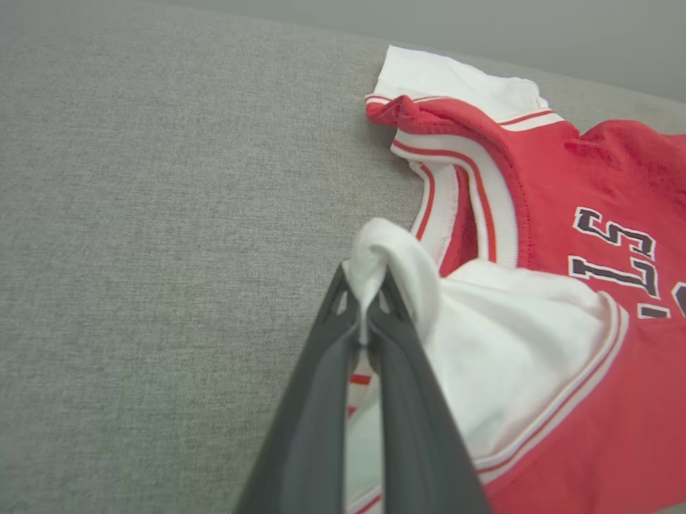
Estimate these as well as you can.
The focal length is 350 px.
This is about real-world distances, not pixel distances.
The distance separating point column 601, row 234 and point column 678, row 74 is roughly 661 millimetres.
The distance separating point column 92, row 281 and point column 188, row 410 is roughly 69 millimetres.
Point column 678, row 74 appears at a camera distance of 572 millimetres.
